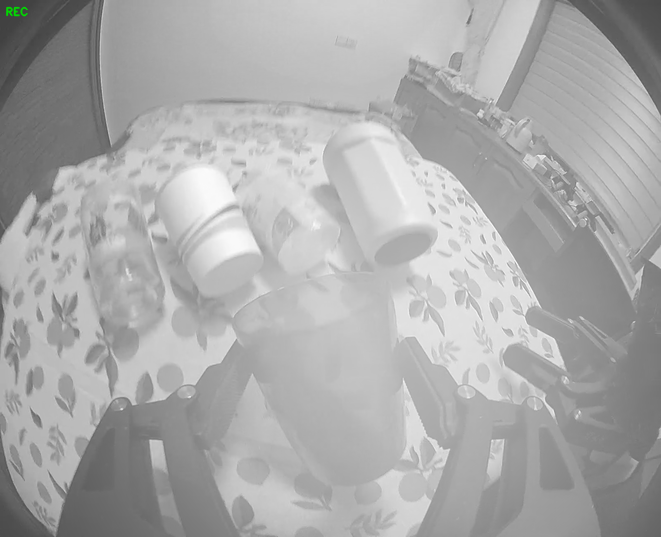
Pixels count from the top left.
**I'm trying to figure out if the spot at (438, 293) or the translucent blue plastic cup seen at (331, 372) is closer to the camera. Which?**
the translucent blue plastic cup seen at (331, 372)

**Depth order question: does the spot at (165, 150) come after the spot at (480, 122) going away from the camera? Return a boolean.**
false

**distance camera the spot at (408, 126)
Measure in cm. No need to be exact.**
164 cm

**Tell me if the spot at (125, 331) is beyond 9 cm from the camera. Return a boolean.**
true

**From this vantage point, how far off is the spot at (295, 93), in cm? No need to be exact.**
168 cm

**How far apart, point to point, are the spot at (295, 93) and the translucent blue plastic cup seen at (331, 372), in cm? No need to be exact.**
221 cm

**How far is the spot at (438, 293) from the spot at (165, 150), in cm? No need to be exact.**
39 cm

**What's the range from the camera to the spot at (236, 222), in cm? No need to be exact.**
16 cm

